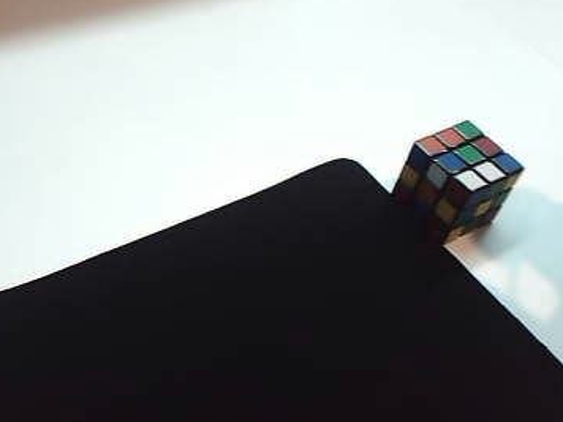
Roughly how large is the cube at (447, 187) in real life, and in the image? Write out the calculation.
Physical span ~ 7.7 cm
Edges: (420, 220), (490, 138)
Span in pixels = sqrt((490 - 420)**2 + (220 - 138)**2) = 108 px
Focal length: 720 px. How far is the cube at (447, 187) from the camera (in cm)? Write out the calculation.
Depth = focal length * physical span / span in pixels = 720 * 7.7 / 108 = 51.3 cm
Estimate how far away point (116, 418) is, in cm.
39.9
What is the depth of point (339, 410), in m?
0.421
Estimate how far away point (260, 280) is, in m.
0.476
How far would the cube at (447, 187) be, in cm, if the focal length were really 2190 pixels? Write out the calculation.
Depth = focal length * physical span / span in pixels = 2190 * 7.7 / 108 = 156.1 cm
